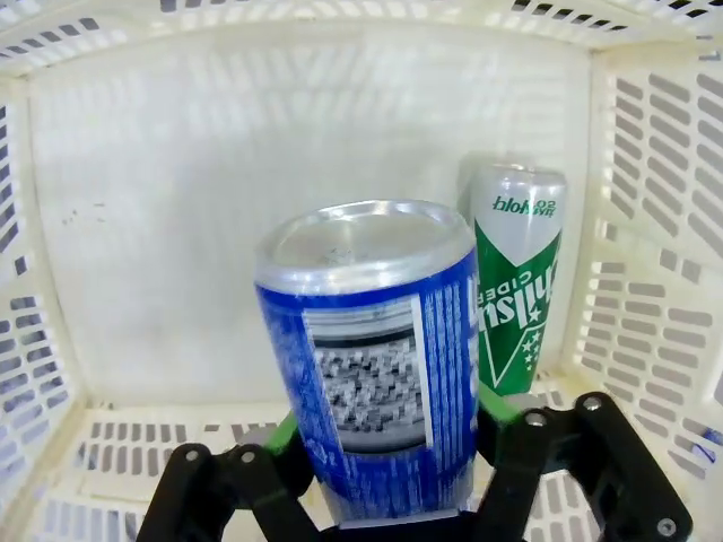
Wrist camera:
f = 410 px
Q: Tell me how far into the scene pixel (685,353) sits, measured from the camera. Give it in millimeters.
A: 162 millimeters
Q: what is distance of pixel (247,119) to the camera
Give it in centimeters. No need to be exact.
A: 21 centimeters
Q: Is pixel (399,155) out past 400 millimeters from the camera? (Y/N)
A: N
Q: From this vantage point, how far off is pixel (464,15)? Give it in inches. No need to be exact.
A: 7 inches
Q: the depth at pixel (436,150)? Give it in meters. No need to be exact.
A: 0.22 meters
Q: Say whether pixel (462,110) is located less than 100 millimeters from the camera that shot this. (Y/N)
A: N
